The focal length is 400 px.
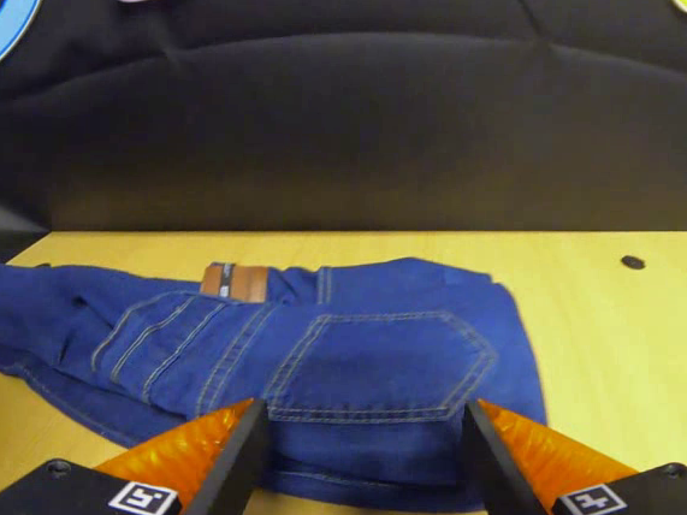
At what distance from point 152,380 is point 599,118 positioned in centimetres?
47.7

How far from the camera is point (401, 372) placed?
0.219 m

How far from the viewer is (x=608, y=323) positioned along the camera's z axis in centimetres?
27.3

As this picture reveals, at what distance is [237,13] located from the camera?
0.951ft

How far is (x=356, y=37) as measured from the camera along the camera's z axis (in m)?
0.299

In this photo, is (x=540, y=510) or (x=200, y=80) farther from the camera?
(x=200, y=80)

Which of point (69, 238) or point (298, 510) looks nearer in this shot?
point (298, 510)

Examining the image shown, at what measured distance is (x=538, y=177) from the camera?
0.373m

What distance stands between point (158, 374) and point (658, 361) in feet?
1.242

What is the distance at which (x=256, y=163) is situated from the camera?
1.377 ft

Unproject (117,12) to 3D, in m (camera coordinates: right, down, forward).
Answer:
(-0.254, -0.300, 0.283)

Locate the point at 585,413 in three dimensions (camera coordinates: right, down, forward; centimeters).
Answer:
(16.2, 12.2, 20.4)

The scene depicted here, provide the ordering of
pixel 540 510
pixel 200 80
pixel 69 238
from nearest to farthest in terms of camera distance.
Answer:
pixel 540 510 < pixel 200 80 < pixel 69 238

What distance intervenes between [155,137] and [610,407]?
0.543 meters

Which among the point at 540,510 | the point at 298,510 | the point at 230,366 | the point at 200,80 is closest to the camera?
the point at 540,510

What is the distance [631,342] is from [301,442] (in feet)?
0.883

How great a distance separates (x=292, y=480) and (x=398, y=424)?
0.232ft

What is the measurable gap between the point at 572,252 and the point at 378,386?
30.1cm

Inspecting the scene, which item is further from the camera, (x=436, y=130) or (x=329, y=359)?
(x=436, y=130)

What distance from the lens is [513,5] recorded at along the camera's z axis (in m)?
0.249

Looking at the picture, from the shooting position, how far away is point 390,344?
24.4 centimetres

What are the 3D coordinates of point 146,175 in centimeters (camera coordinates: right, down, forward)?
(-26.6, -12.3, 45.7)

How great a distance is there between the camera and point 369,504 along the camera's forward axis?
0.166m
